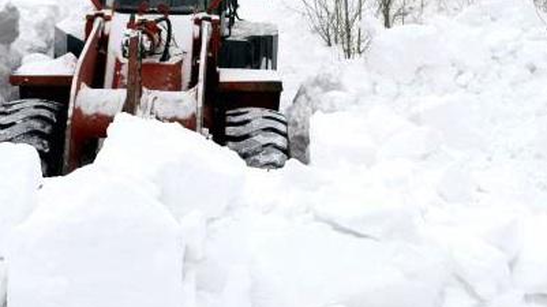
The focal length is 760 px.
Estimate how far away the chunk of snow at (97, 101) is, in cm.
498.8
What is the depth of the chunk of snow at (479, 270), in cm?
318.2
